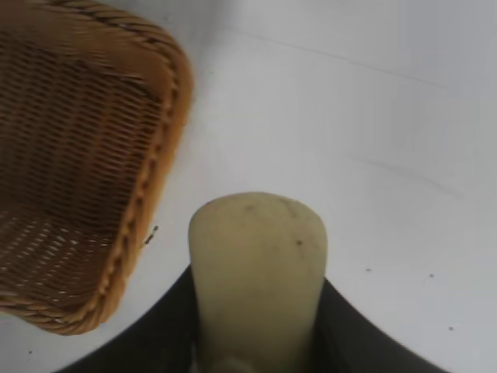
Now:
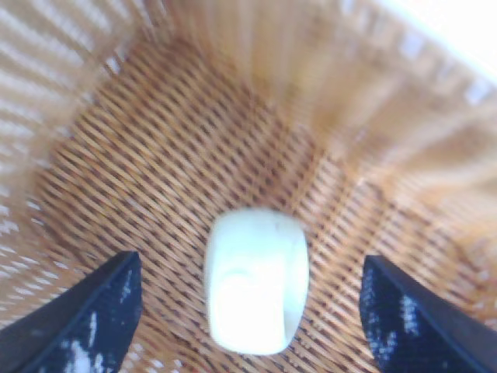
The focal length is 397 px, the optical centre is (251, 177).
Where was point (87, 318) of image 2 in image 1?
on the gripper
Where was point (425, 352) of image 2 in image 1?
on the gripper
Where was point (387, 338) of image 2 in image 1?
on the gripper
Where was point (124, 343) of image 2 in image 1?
on the gripper
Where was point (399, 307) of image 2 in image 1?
on the gripper
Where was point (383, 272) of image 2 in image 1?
on the gripper
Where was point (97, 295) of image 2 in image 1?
on the gripper
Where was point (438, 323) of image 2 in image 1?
on the gripper
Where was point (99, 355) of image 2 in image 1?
on the gripper
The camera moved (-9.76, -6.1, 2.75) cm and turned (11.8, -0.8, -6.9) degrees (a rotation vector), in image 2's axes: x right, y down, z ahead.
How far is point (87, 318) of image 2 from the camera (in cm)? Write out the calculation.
Same point in image 1: it moves with the camera, so can't triangulate
Depth by eye ≈ 8.5 cm
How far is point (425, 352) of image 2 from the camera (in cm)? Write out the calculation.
Same point in image 1: it moves with the camera, so can't triangulate
Depth by eye ≈ 8.4 cm
